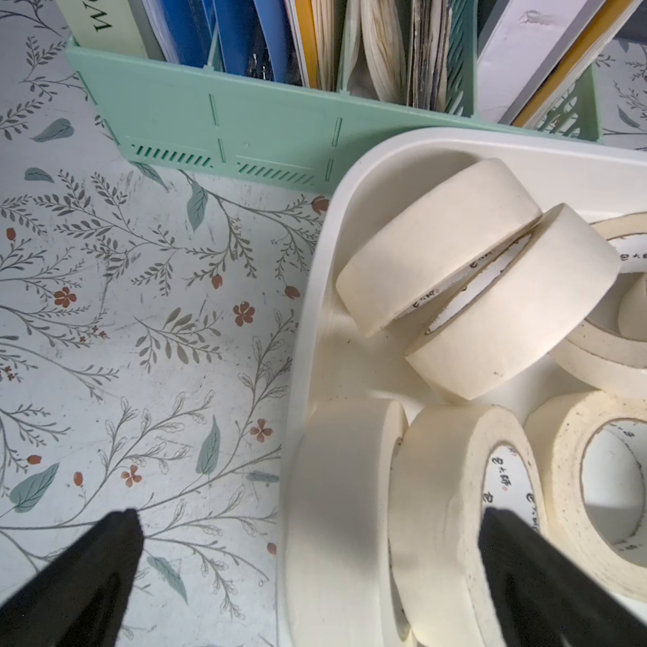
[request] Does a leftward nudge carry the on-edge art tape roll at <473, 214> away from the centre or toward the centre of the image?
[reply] Toward the centre
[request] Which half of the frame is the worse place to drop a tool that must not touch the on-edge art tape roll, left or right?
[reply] Right
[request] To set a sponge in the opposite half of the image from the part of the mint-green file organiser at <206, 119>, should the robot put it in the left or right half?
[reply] Right
